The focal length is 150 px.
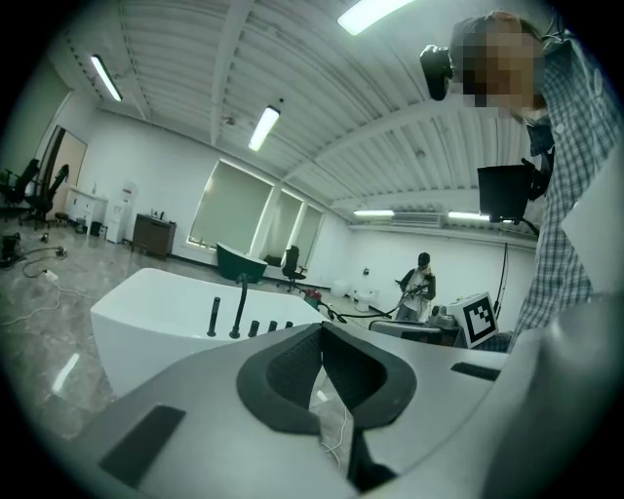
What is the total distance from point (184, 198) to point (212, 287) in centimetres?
305.7

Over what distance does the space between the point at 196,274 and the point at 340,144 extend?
139.27 inches

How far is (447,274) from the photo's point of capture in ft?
9.399

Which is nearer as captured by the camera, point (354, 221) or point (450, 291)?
point (450, 291)

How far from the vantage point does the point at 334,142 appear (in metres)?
2.121

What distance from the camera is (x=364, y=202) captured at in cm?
360.6

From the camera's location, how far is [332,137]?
6.850 feet

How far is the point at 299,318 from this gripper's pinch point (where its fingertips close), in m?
1.475

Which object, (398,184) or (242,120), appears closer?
(242,120)

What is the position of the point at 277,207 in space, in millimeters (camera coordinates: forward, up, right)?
(4088, 1138, -1127)

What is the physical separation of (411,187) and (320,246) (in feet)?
10.647

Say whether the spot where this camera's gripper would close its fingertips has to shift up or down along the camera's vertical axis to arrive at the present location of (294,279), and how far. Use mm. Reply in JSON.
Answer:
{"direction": "down", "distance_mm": 834}

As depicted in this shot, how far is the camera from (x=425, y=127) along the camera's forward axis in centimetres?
122.2

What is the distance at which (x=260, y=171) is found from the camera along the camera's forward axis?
11.974 ft

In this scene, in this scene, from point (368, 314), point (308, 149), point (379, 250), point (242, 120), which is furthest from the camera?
point (379, 250)

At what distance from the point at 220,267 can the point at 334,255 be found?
3712 mm

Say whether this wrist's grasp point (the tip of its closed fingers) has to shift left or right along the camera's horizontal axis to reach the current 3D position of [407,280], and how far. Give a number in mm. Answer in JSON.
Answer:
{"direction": "right", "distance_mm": 1400}

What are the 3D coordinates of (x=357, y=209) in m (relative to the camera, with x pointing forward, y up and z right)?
(4.397, 1.162, 1.271)

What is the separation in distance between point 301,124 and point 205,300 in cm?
266.5

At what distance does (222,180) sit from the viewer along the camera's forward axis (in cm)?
316.6

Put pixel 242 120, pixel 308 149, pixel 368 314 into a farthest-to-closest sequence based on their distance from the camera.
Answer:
pixel 368 314 > pixel 308 149 > pixel 242 120

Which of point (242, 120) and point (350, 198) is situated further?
point (350, 198)

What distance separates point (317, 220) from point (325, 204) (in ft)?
2.068

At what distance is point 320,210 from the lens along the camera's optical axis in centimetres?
483.5

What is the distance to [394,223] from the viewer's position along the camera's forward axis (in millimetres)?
3804

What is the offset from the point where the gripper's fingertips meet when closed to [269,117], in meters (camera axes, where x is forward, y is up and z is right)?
(1.416, 1.767, -0.629)

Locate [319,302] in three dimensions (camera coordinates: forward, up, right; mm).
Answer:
(2676, -1069, 55)
